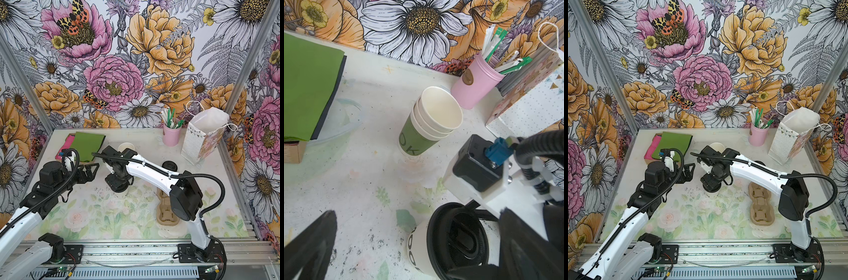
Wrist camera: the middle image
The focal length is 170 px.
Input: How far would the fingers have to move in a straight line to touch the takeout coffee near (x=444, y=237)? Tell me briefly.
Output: The straight-line distance between the gripper tips and the takeout coffee near (x=444, y=237) is 5.3 in.
